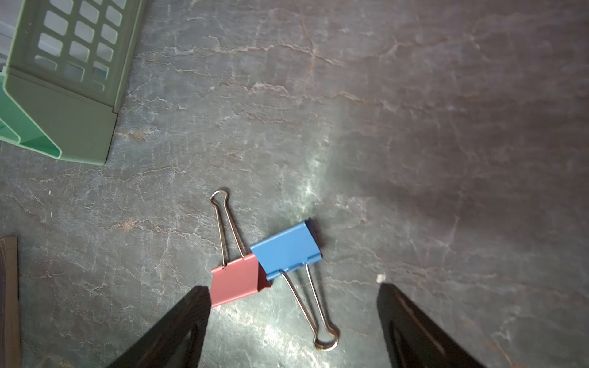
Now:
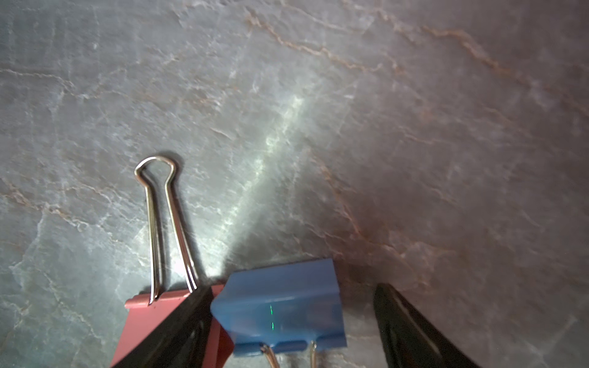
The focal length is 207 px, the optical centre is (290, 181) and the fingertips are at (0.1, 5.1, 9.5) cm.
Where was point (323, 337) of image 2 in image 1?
[310, 257]
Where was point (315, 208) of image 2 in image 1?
[296, 193]
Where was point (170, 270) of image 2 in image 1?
[231, 248]
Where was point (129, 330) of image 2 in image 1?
[214, 285]
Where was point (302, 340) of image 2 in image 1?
[300, 262]
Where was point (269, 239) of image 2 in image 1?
[277, 217]
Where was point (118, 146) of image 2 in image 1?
[200, 190]
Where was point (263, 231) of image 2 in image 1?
[273, 213]
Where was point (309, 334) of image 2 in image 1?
[303, 258]
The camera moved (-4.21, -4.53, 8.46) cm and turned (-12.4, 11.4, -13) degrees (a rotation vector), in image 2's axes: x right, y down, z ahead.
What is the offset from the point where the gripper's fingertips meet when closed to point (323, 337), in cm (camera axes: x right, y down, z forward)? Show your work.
Same point in image 1: (310, 257)
Lens distortion: small
Corrected for the turn = (310, 257) rotated by (12.4, -11.4, 13) degrees = (257, 208)
Parallax in y = 208 - 337 = -129 px
Pixels from centre = 208 - 181 = 27 px
Depth = (focal length × move down - pixels from centre × move ahead) / parallax = (207 × (-4.53) - 27 × 8.46) / (-129) = (-937.71 - 228.42) / (-129) = -1166.13 / (-129) = 9.0 cm
Right of the camera ≈ 1.4 cm
Down from the camera ≈ 6.4 cm
From the fingertips = (right, down, depth) - fingertips = (1.4, 6.4, 9.0) - (0.1, 5.1, 9.5) = (1.3, 1.3, -0.5) cm
Is that point where the fingertips would close? yes
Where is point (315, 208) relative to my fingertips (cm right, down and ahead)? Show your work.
Same point in image 1: (296, 193)
Lens distortion: small
Corrected for the turn = (296, 193) rotated by (12.4, -11.4, 13) degrees = (257, 144)
Parallax in y = 144 - 208 = -64 px
Pixels from centre = 144 - 181 = -37 px
Depth = (focal length × move down - pixels from centre × move ahead) / parallax = (207 × (-4.53) - (-37) × 8.46) / (-64) = (-937.71 - (-313.02)) / (-64) = -624.69 / (-64) = 9.8 cm
Right of the camera = (x - centre x) × depth / focal length = (315 - 290) × 9.8 / 207 = 1.2 cm
Down from the camera = (y - centre y) × depth / focal length = (208 - 181) × 9.8 / 207 = 1.3 cm
From the fingertips = (right, down, depth) - fingertips = (1.2, 1.3, 9.8) - (0.1, 5.1, 9.5) = (1.1, -3.8, 0.3) cm
Is that point where the fingertips would close? no
